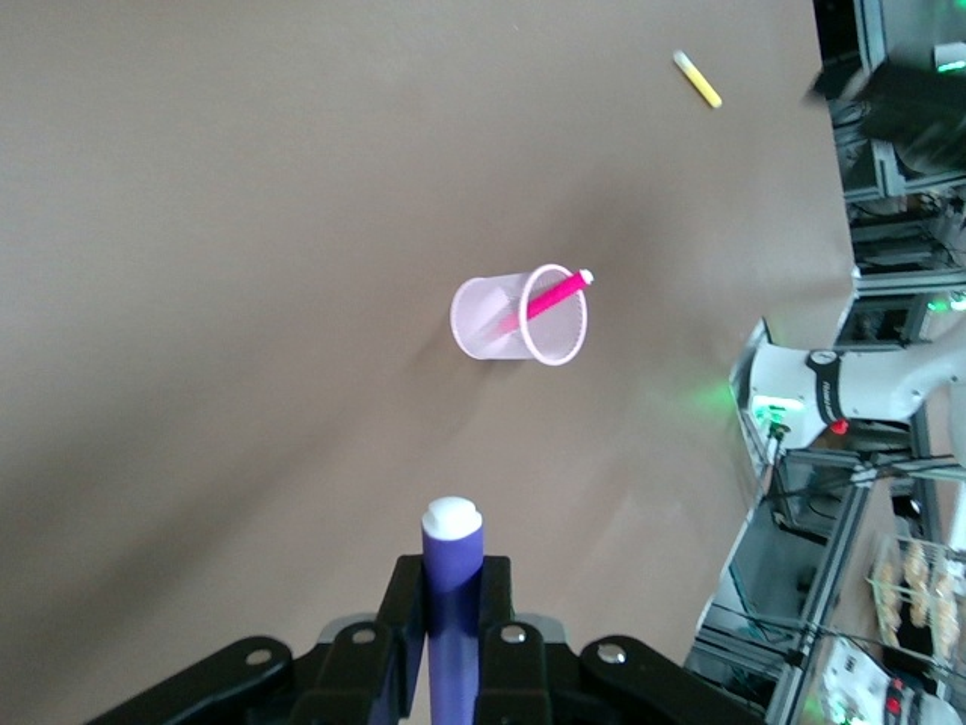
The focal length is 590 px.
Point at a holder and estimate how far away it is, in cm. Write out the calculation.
Pixel: (492, 320)
Opposite edges: (452, 306), (587, 318)
Span in the image = √((587 − 452)² + (318 − 306)²) = 136 px
Physical span ≈ 13.2 cm
Depth = focal length × physical span / span in the image = 590 × 13.2 / 136 = 57.3 cm
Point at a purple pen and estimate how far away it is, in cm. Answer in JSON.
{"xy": [450, 582], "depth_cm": 14.6}
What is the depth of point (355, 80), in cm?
49.4
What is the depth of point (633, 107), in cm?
78.9
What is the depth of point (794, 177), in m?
1.213
